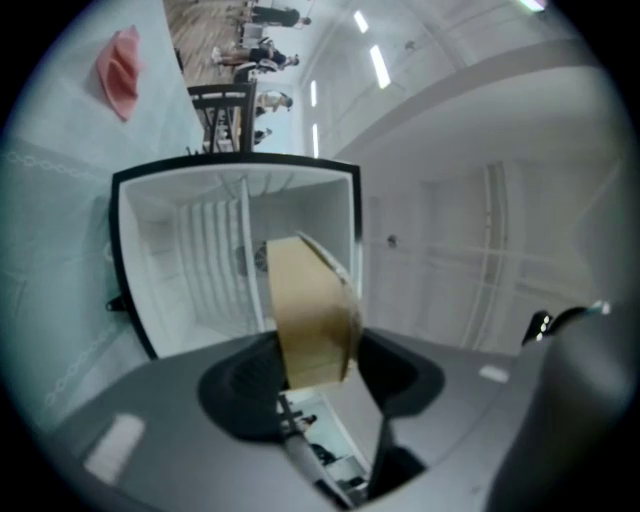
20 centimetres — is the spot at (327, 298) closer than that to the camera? yes
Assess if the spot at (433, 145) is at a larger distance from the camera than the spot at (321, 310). yes
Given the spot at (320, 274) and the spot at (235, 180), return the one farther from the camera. the spot at (235, 180)
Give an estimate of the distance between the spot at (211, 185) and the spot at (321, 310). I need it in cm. about 30.3 centimetres
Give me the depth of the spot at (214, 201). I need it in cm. about 33.3 centimetres
